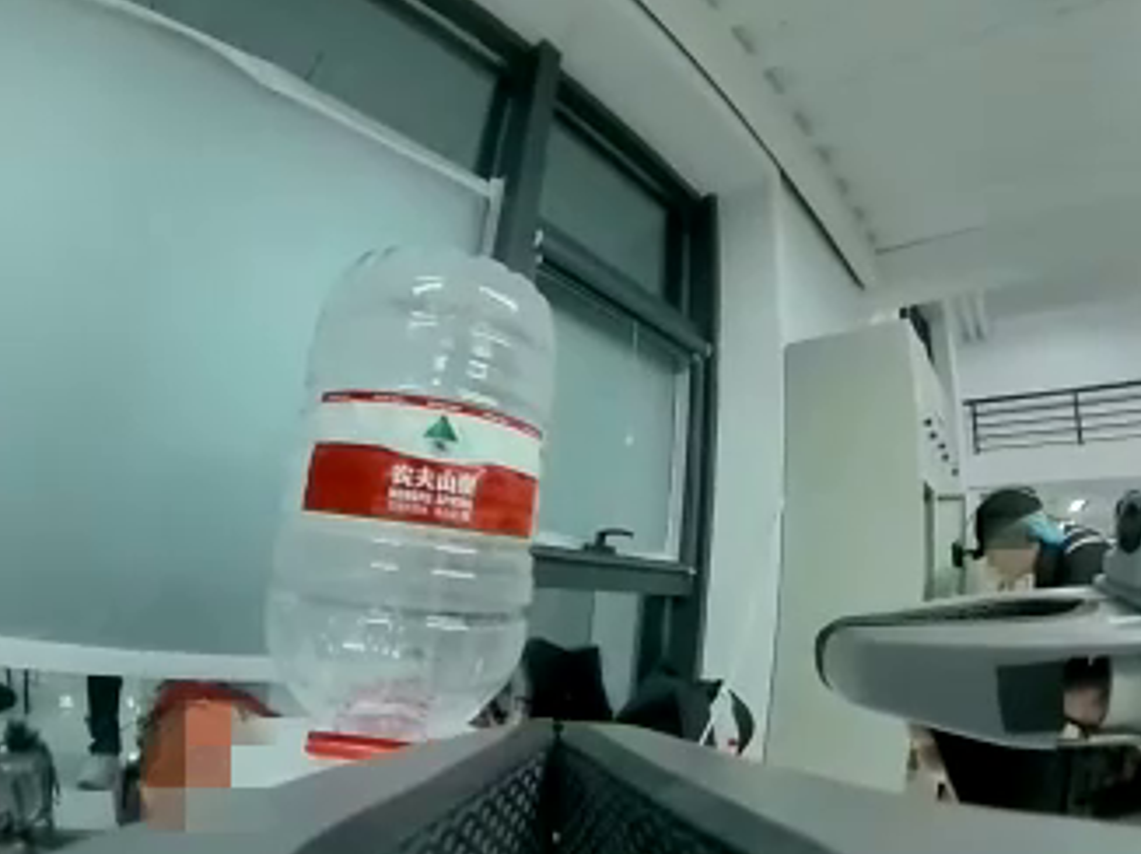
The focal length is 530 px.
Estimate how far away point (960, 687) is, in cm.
11.6
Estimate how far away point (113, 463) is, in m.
0.721
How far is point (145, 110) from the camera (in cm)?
71.7
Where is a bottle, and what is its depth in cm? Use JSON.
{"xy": [404, 558], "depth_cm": 38.2}
